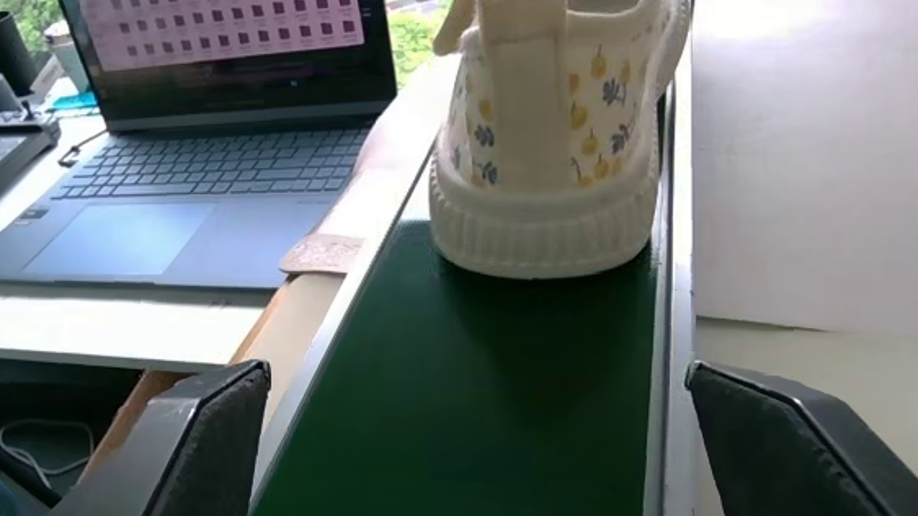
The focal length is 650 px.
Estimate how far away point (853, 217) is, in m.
0.259
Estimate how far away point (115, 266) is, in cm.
44.4
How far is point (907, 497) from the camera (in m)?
0.064
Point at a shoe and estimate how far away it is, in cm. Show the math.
Position in the image: (546, 159)
Opposite edges: (450, 113), (656, 121)
Apparent size = sqrt((656 - 450)**2 + (121 - 113)**2) = 206 px
True size ~ 6.0 cm
Distance from the camera = focal length * true size / apparent size = 650 * 6.0 / 206 = 18.9 cm
